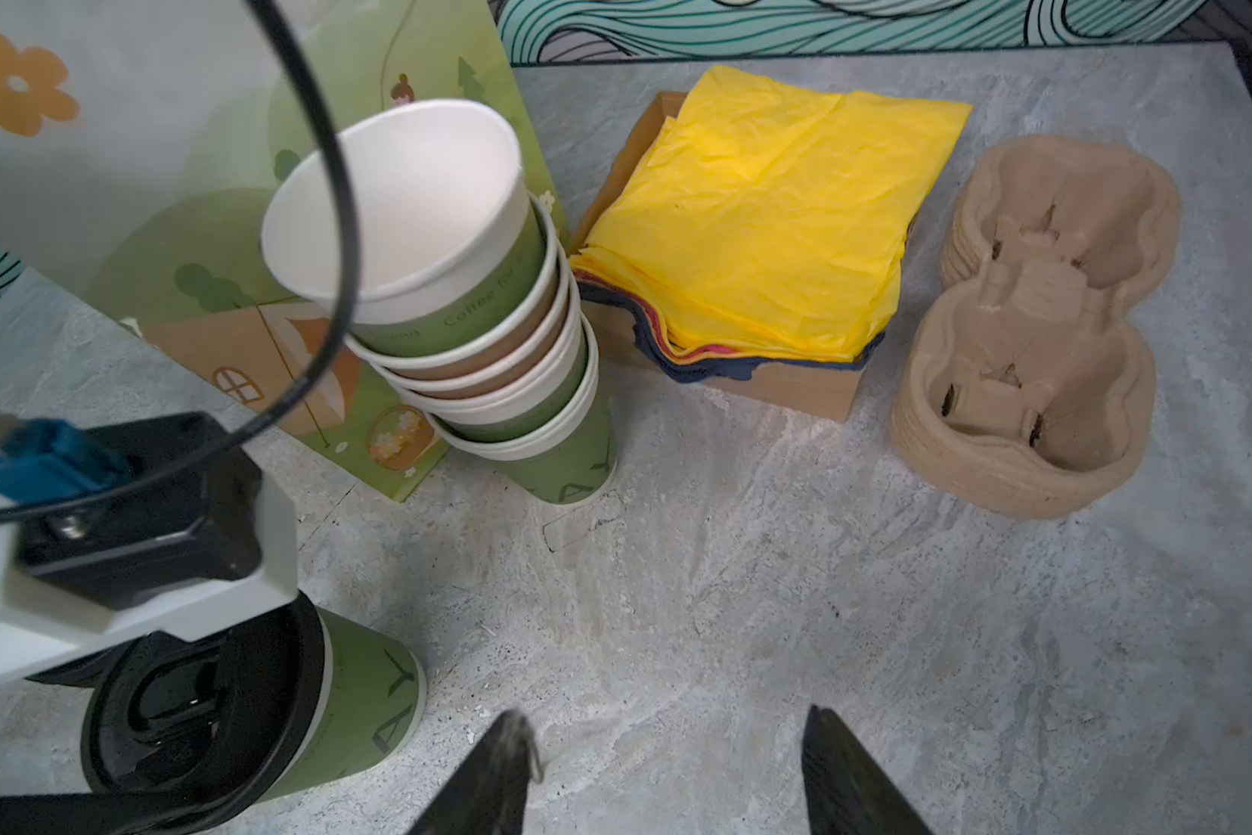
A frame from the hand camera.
(1) If a flashlight at the tan two-cup carrier were aimed straight at the black lid, which way across the photo would its beam point, left or right?
A: right B: left
Solution: B
(2) If a gripper meant to grasp the rightmost of the black lid or the tan two-cup carrier in the image slipped onto the other one, which did it end up grasping?
A: the tan two-cup carrier B: the black lid
Solution: B
